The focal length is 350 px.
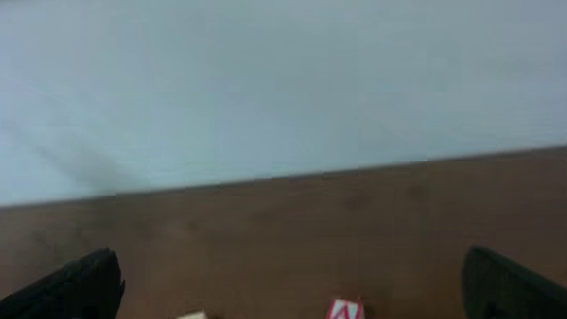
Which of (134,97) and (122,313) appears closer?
(122,313)

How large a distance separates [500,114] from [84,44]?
58.1 centimetres

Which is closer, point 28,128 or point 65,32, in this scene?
point 65,32

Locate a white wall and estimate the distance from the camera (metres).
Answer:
(289,72), 0.473 metres

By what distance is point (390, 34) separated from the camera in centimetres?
42.9

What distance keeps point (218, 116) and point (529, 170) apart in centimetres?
43.8

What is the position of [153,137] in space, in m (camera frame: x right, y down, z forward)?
(-0.206, -0.035, 0.554)

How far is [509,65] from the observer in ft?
1.427

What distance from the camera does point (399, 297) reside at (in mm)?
355

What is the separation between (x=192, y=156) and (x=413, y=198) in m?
0.340

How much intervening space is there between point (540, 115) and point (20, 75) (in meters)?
0.747

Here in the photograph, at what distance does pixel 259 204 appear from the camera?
52.4cm

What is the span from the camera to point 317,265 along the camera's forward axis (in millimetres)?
411

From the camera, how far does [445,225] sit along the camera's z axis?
418 mm

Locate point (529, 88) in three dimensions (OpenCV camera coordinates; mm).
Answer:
(321, -93, 448)

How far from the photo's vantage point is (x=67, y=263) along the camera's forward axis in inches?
19.91

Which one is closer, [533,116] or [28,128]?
[533,116]

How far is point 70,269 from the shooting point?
8.3cm
